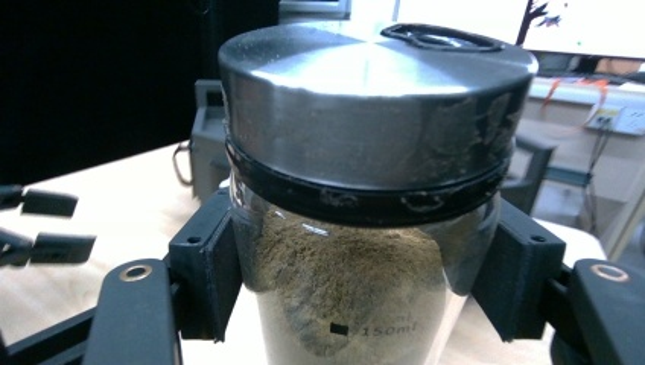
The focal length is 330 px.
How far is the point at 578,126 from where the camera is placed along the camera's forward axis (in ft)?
3.780

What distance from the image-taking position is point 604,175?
1167mm

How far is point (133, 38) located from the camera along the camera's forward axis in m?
1.296

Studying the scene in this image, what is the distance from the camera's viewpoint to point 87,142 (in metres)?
1.251

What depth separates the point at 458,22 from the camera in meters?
1.763

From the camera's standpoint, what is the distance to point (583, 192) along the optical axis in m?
1.213

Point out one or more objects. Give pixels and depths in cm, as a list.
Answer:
- jar (365,228): 5.4 cm

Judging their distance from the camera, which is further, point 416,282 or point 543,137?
point 543,137

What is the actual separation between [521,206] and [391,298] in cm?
25.4

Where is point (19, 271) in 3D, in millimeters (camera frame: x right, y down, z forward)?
(-285, 84, 310)

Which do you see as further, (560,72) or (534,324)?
(560,72)

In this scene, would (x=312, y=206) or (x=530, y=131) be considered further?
(x=530, y=131)

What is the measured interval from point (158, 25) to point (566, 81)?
159.2cm

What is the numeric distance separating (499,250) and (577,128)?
1394 millimetres

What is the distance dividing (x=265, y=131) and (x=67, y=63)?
1.445 meters

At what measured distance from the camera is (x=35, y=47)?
41.40 inches

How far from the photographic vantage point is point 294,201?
2.14 inches

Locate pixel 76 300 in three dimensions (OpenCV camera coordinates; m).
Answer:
(-0.211, 0.102, 0.283)
